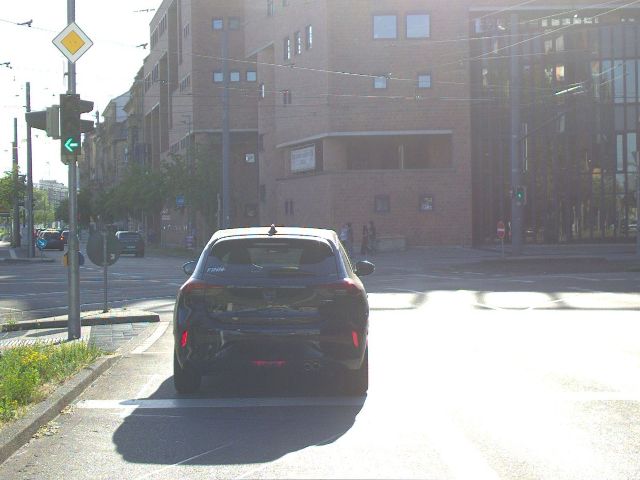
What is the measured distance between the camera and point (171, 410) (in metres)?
11.0

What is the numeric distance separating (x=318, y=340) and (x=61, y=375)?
2.64 metres

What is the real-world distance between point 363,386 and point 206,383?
4.42 feet

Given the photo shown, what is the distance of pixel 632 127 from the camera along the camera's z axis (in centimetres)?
7158

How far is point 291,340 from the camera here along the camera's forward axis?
11.2m

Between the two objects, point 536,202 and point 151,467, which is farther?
point 536,202

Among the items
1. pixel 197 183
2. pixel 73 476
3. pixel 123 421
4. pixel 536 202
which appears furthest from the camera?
pixel 197 183

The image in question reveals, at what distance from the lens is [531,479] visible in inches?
323

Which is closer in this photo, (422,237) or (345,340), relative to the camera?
(345,340)

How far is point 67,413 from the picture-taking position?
1057 cm

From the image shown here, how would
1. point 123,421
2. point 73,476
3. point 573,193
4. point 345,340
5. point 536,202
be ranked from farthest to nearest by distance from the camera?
point 573,193, point 536,202, point 345,340, point 123,421, point 73,476

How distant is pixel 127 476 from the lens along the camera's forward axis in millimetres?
8154

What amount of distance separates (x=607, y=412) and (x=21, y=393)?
4.67 meters

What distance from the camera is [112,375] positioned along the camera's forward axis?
43.5 ft

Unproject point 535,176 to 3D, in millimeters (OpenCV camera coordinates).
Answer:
(11549, -3367, 73484)

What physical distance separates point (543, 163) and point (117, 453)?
65.6 metres

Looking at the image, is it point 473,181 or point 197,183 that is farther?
point 197,183

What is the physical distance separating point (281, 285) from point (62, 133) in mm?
7620

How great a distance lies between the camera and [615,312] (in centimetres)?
2334

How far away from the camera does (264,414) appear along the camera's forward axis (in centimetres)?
1083

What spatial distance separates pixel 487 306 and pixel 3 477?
682 inches

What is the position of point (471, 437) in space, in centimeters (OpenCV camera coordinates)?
(107, 139, 973)

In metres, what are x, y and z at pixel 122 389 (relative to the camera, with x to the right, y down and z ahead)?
(-1.78, 1.33, 12.33)
